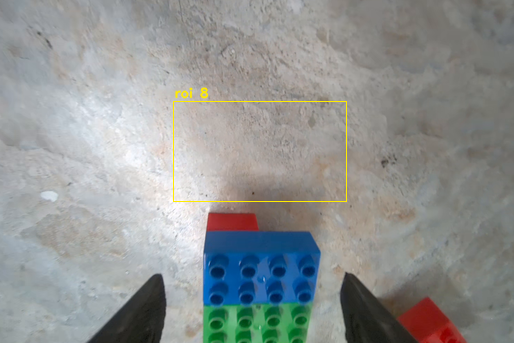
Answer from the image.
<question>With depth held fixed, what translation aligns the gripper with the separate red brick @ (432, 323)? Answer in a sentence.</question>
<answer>The in-plane displacement between the gripper axis and the separate red brick @ (432, 323) amounts to 12.0 centimeters to the right and 7.7 centimeters down.</answer>
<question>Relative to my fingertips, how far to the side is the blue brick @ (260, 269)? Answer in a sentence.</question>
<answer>The lateral offset of the blue brick @ (260, 269) from the gripper fingertips is 0.4 centimeters to the right.</answer>
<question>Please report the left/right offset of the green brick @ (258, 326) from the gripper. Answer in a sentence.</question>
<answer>To be in line with the green brick @ (258, 326), the fingertips should slide 0.4 centimeters to the right.</answer>
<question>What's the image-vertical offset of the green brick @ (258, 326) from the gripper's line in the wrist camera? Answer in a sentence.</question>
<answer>Viewed through the wrist-mounted camera, the green brick @ (258, 326) is displaced vertically from the gripper's boresight by 5.6 centimeters down.</answer>
